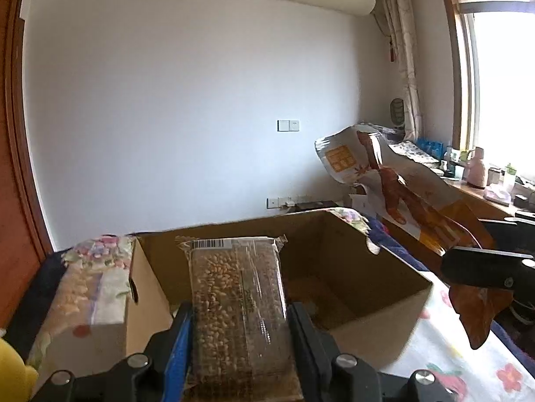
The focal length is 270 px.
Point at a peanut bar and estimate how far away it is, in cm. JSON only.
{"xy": [237, 299], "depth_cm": 10.9}
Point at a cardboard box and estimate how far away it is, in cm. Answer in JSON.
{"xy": [372, 330], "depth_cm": 21.7}
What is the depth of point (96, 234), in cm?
185.5
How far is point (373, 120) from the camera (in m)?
1.928
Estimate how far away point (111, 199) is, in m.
1.770
